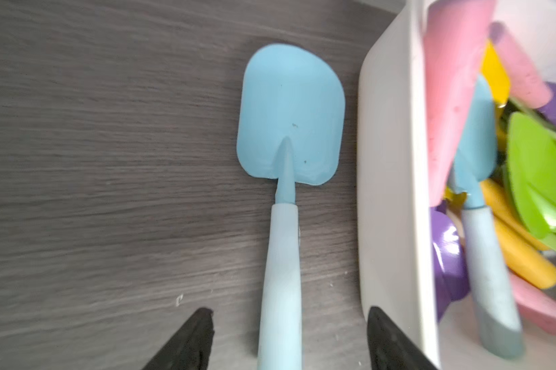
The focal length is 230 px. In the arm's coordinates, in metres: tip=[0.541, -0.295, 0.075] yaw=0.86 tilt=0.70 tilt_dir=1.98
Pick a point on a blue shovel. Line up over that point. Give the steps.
Blue shovel: pixel (290, 115)
Where the gripper would land: (262, 298)
Offset right in the picture ≈ 0.018 m
Offset up in the picture ≈ 0.108 m
Picture right, in the arm's axes = (cos(yaw), sin(yaw)) = (cos(0.86), sin(0.86)) = (0.652, 0.758)
Picture up, in the arm's axes = (-sin(yaw), cos(yaw)) = (-0.758, 0.652)
Move = offset right * picture right + offset up * picture up = 0.018 * (0.652, 0.758) + 0.108 * (-0.758, 0.652) = (-0.070, 0.084) m
New position = tip + move = (0.541, -0.295) + (-0.070, 0.084) = (0.471, -0.211) m
Distance to move = sqrt((-0.070)^2 + 0.084^2) = 0.109 m
Already lined up (within 0.02 m)? 0.109 >= 0.02, so no
